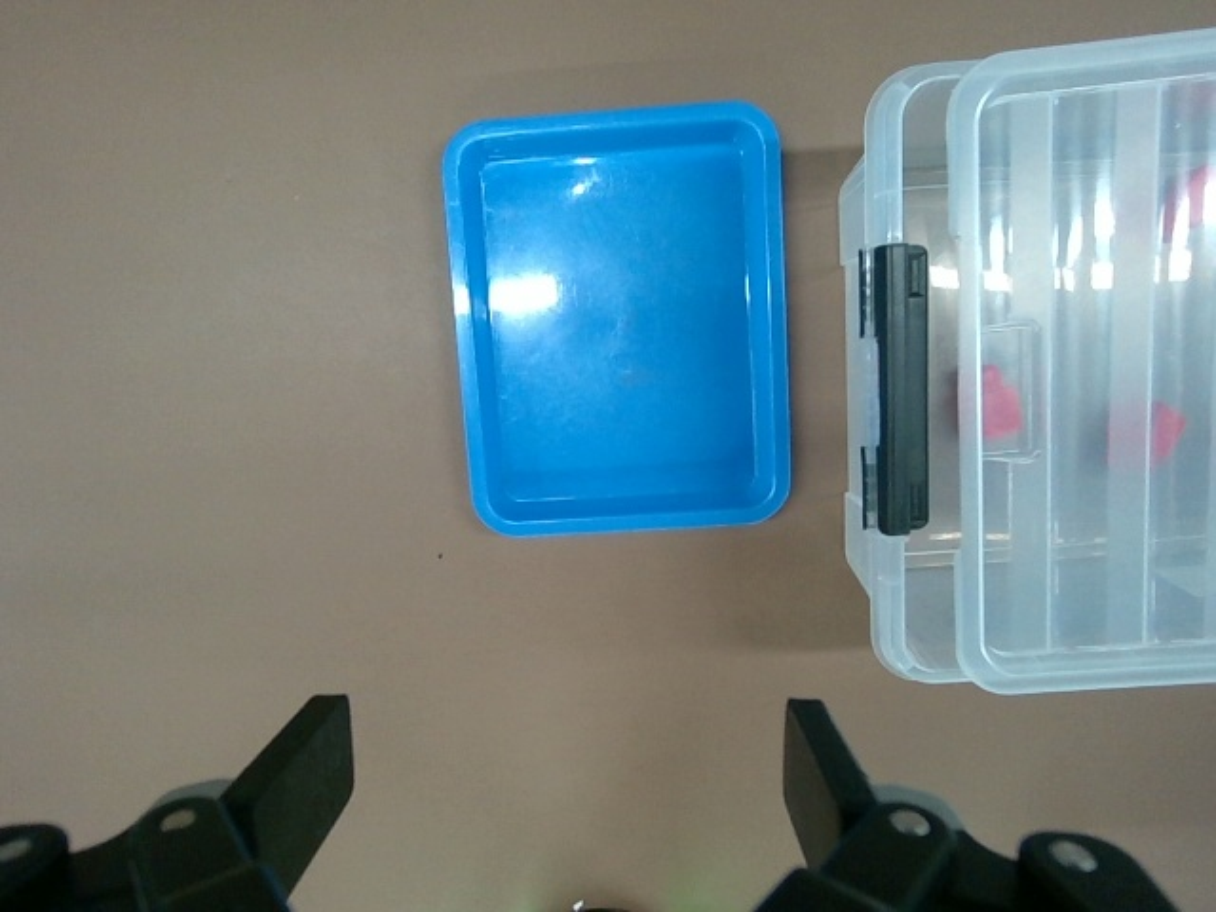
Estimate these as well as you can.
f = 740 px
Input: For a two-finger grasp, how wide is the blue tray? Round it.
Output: Roughly 26 centimeters.
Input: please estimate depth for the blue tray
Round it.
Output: Roughly 61 centimeters.
